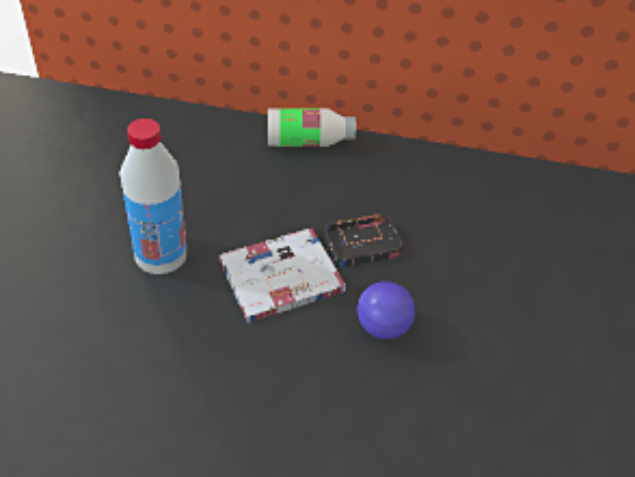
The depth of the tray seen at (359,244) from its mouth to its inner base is 10 millimetres.
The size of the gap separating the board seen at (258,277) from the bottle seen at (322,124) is 138 millimetres.
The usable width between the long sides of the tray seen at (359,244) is 50 millimetres.
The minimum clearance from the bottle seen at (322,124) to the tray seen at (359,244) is 127 millimetres.
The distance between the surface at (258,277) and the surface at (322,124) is 234 millimetres.
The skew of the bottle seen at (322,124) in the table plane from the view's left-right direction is 2°.
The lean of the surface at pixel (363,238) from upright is 89°.
